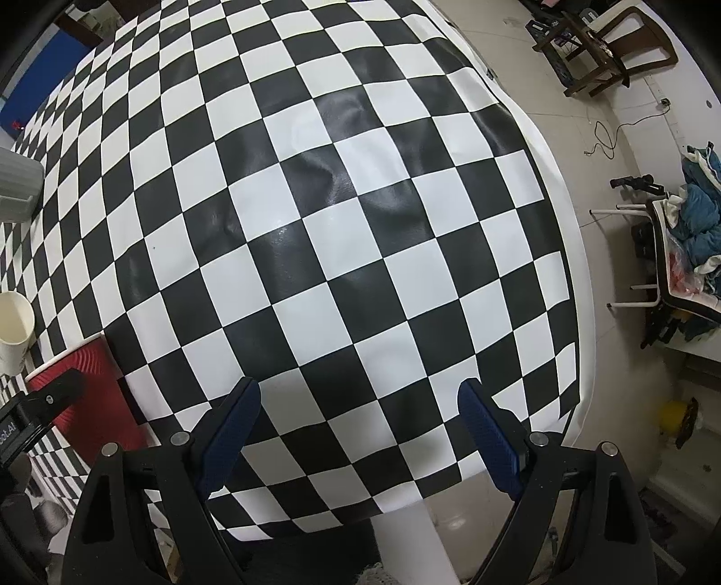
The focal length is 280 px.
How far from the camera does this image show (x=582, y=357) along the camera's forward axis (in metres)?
0.21

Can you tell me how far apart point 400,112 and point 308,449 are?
0.27 meters

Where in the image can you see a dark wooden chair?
(600, 50)

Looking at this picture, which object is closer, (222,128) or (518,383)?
(222,128)

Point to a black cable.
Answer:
(610, 147)

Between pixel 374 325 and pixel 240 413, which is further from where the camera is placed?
pixel 374 325

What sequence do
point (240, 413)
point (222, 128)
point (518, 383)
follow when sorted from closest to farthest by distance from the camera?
point (240, 413), point (222, 128), point (518, 383)

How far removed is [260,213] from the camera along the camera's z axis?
6.94 inches

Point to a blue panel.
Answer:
[41, 81]

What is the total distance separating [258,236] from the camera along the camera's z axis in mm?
178

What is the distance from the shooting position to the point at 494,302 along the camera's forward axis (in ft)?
0.65

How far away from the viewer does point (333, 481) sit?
0.20m

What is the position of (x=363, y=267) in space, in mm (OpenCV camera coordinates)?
(4, -25, 186)

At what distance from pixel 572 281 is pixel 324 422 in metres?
0.24

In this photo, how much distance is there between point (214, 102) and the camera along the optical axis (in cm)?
16.1

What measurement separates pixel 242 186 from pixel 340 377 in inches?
6.07

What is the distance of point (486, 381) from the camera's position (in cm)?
20.3

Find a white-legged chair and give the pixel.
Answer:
[667, 270]

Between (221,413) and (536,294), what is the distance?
0.23 metres

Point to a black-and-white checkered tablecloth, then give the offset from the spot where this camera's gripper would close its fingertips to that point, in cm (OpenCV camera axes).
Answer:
(343, 252), offset (-1.1, -7.2, 5.5)

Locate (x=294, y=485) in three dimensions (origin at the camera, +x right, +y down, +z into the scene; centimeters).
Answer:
(-5.6, 15.6, 19.8)

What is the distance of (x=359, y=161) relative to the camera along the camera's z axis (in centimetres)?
17.8
